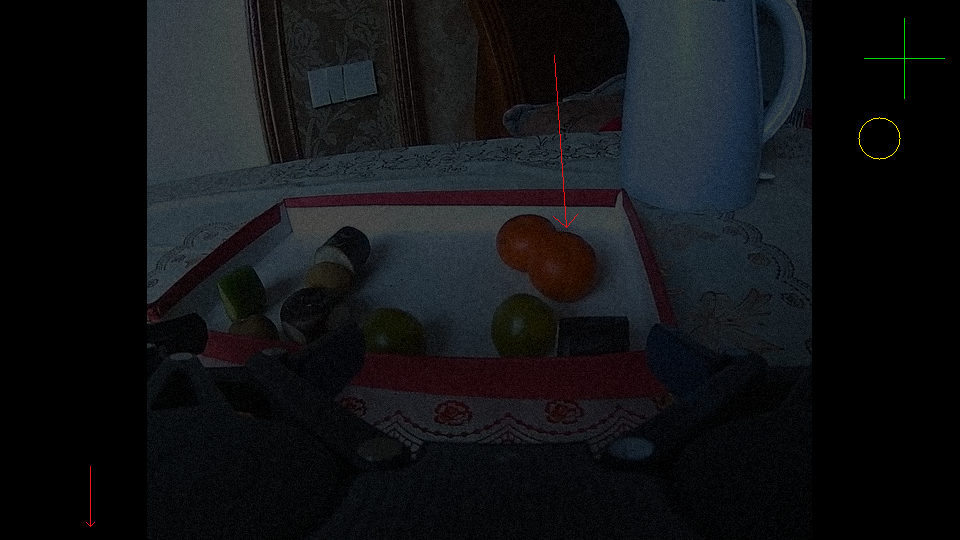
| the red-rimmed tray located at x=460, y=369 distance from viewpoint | 19.3 cm |
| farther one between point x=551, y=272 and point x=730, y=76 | Point x=730, y=76 |
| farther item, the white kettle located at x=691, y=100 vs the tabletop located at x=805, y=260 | The white kettle |
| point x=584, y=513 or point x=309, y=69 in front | Point x=584, y=513 |
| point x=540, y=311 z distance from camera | 21.3 cm |
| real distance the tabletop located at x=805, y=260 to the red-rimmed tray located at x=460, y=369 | 27.6 cm |
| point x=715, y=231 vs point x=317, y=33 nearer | Point x=715, y=231 |
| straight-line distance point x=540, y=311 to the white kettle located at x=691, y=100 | 25.9 cm |
